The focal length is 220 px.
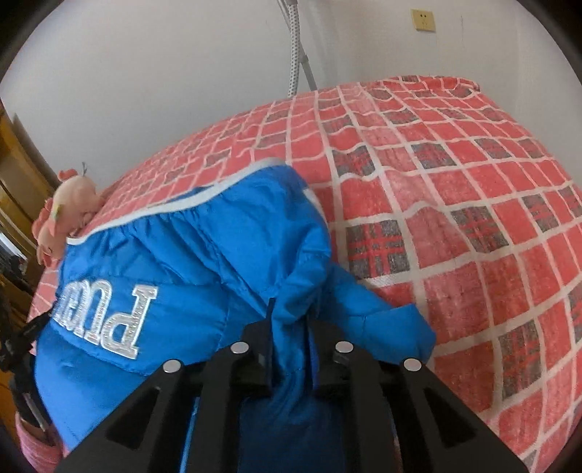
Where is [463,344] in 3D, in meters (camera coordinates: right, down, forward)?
(0.098, 0.055, 0.090)

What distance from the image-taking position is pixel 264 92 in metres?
0.678

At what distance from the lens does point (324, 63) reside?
0.576m

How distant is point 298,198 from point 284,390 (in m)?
0.104

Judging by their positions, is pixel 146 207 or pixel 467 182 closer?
pixel 467 182

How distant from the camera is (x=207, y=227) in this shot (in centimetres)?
15.8

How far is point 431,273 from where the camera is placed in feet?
0.398

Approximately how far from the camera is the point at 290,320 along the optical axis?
9.4cm

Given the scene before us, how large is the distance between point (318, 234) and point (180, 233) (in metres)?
0.120

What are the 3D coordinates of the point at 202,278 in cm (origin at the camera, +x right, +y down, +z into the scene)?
(-6.6, 2.3, 15.7)

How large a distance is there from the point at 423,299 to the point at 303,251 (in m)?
0.079

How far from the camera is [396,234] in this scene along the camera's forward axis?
14.5 cm

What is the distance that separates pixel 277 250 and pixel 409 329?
80 mm

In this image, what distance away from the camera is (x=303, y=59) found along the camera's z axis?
18.29 inches

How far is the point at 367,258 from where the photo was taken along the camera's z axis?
0.143 metres

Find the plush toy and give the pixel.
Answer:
(69, 215)

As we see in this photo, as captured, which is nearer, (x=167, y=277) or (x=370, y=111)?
(x=167, y=277)

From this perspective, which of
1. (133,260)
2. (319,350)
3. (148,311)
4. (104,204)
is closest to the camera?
(319,350)
